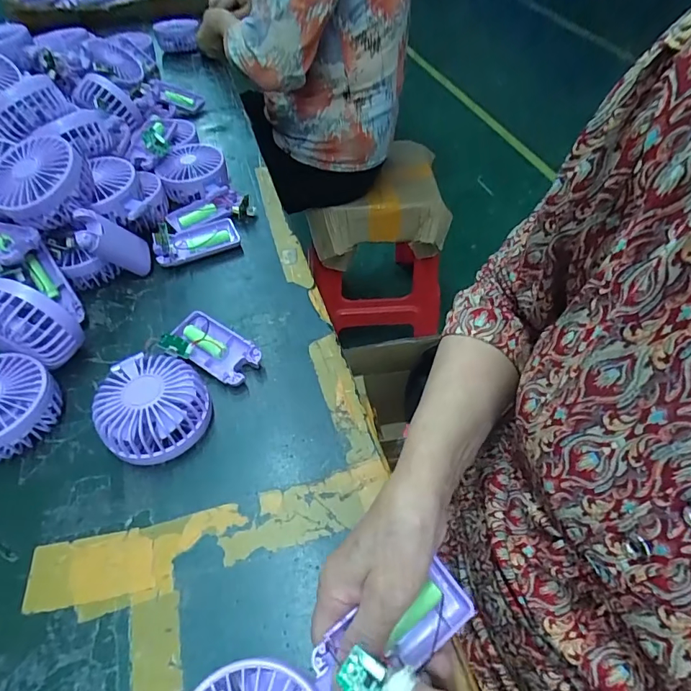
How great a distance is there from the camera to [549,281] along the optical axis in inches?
11.56

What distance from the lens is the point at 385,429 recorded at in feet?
4.036

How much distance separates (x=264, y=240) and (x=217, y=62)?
1.910 ft

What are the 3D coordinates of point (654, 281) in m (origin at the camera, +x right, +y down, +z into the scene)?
(0.138, -0.029, 0.202)

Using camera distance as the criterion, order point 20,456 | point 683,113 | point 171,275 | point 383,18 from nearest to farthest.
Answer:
1. point 683,113
2. point 20,456
3. point 171,275
4. point 383,18

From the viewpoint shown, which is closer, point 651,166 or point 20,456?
point 651,166

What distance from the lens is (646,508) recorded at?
21.8 cm

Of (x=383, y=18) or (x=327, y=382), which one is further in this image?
(x=383, y=18)

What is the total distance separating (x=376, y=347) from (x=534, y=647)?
2.193 ft

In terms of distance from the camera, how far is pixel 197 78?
0.850m

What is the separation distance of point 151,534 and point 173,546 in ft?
0.068

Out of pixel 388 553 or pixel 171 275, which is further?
pixel 171 275

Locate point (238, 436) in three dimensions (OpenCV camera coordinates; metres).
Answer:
(-0.091, 0.077, 0.382)

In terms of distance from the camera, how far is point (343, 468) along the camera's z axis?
0.360m

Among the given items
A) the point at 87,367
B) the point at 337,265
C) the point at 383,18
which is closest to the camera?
the point at 87,367

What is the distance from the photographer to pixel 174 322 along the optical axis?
0.461 m

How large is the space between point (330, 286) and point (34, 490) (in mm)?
919

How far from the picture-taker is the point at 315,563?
1.045 feet

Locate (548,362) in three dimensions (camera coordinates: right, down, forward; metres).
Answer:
(0.123, 0.010, 0.272)

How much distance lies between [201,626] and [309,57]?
0.771m

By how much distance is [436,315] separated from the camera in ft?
4.293

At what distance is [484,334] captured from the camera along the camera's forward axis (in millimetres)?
344

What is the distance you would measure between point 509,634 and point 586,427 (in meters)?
0.186
